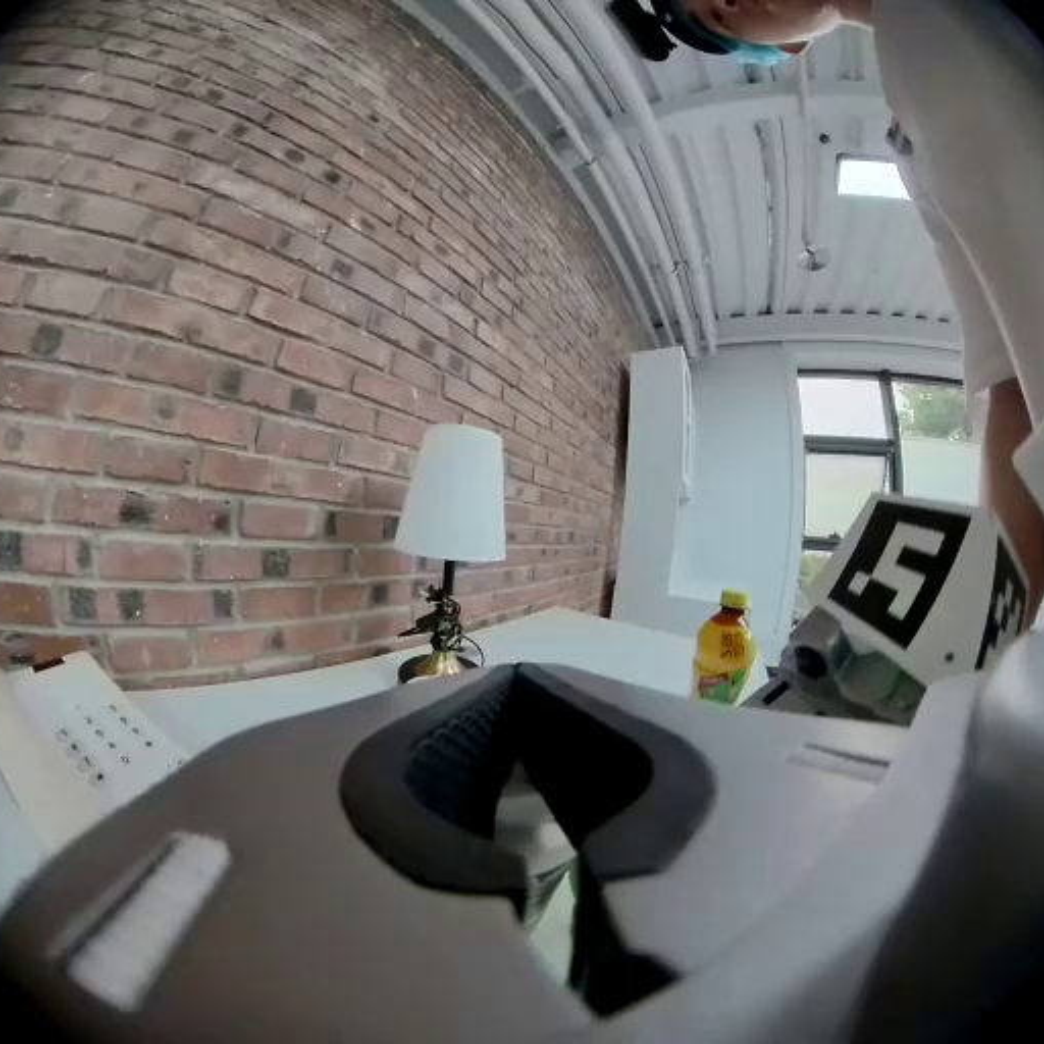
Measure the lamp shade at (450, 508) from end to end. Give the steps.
Real size ≈ 17.5 cm
Edge pixels: (450, 425), (450, 559)
Size in pixels = 559 - 425 = 134 px
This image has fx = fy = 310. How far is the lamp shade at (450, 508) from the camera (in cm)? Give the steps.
Distance from the camera = focal length × real size / size in pixels = 310 × 17.5 / 134 = 40.5 cm
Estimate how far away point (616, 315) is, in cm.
148.3
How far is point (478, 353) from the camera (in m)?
0.667
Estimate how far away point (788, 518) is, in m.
1.966
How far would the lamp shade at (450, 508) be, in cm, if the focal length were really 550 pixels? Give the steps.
Distance from the camera = focal length × real size / size in pixels = 550 × 17.5 / 134 = 71.8 cm
